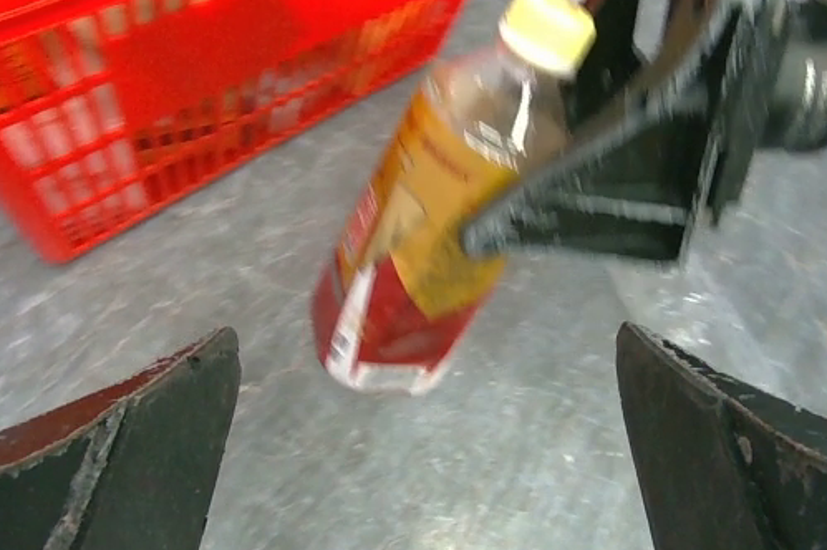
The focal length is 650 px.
Say the gripper slides left. Does it end up farther from the bottle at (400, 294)? Return a boolean. Answer: false
Would the gripper's fingertips stop short of the bottle on a forward move of 40mm? Return a boolean. Answer: true
How far should the yellow cap at (544, 28) move left/right, up/down and forward/back, in the camera's frame, to reach where the bottle at (400, 294) is? (in mm) No need to be exact. Answer: left: 51, then down: 92, then forward: 46
